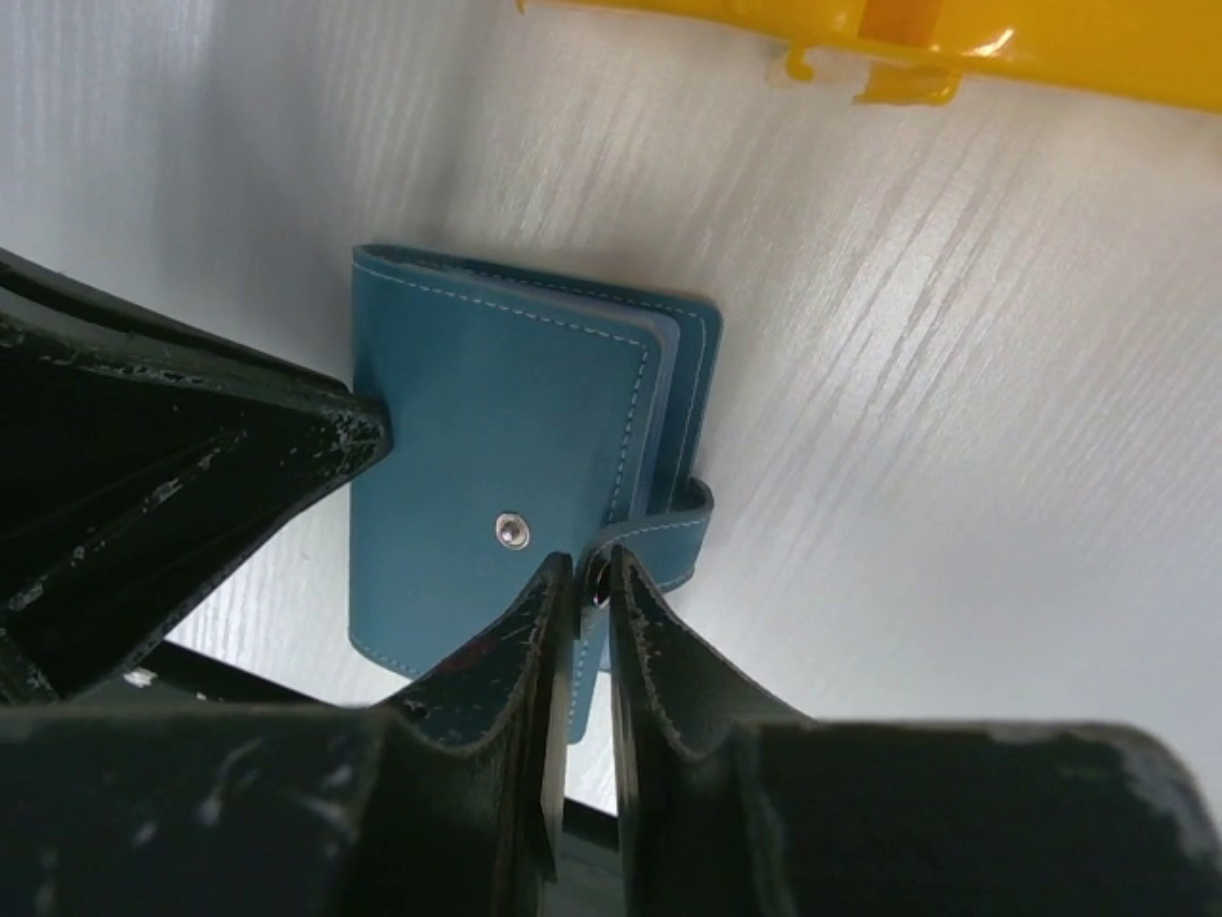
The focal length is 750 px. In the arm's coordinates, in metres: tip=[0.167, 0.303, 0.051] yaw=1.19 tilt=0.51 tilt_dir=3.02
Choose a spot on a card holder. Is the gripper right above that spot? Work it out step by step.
Card holder: pixel (545, 396)
Where the gripper would land: (593, 562)
Error right in the image ~ -0.012 m
Error up in the image ~ 0.031 m
Image right, in the arm's axes = (cos(yaw), sin(yaw)) = (cos(1.19), sin(1.19)) = (0.372, 0.928)
Image up, in the arm's axes = (-sin(yaw), cos(yaw)) = (-0.928, 0.372)
Move = error right * image right + error up * image up = -0.012 * (0.372, 0.928) + 0.031 * (-0.928, 0.372) = (-0.033, 0.000) m
Goal = tip + move = (0.167, 0.303) + (-0.033, 0.000) = (0.134, 0.303) m
Length of the move = sqrt((-0.033)**2 + 0.000**2) = 0.033 m
Lined up (within 0.02 m)? 0.033 >= 0.02, so no
